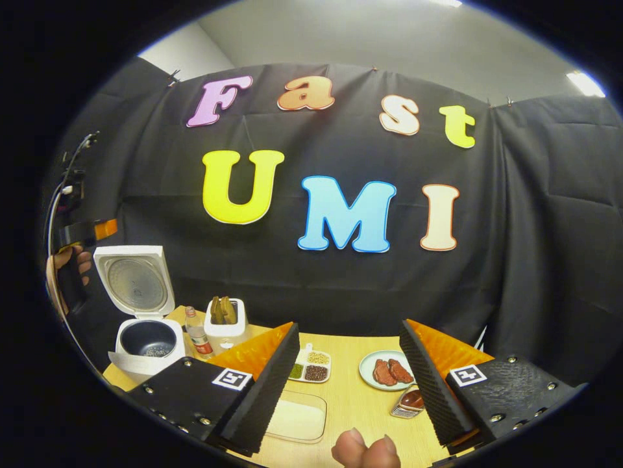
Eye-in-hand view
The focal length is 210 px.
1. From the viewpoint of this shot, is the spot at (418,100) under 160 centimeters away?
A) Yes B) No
A) Yes
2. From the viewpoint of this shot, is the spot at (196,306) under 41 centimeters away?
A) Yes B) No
B) No
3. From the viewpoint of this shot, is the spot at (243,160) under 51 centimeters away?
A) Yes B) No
B) No
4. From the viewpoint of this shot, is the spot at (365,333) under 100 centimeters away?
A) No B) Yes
B) Yes
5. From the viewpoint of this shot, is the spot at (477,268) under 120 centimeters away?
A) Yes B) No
A) Yes
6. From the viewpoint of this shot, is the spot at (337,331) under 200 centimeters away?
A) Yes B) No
A) Yes
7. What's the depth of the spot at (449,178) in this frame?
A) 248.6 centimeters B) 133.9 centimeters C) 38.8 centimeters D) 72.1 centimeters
D) 72.1 centimeters
